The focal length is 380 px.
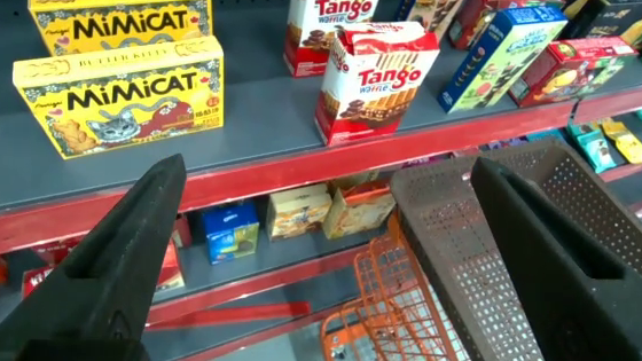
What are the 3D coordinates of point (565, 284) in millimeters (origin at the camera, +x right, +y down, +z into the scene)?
(53, 23, 84)

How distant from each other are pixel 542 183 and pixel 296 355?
88.9 centimetres

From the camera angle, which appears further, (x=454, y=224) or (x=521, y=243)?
(x=454, y=224)

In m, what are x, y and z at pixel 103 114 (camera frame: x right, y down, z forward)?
(-0.209, -0.064, 0.351)

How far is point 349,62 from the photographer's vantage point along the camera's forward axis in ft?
1.180

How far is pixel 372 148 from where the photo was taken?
487 mm

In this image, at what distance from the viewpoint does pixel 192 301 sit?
0.753 meters

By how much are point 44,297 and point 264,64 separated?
49.5 cm

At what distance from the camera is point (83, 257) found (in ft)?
0.254

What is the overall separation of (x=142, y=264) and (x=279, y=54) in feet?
1.644

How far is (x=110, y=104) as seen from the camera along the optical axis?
0.345 m

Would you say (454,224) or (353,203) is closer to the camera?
(454,224)

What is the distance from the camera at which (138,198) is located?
0.313 feet

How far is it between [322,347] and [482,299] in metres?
0.751

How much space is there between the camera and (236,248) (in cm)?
76.2

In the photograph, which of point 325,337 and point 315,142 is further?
point 325,337

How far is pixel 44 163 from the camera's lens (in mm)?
376

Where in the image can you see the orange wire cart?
(381, 304)
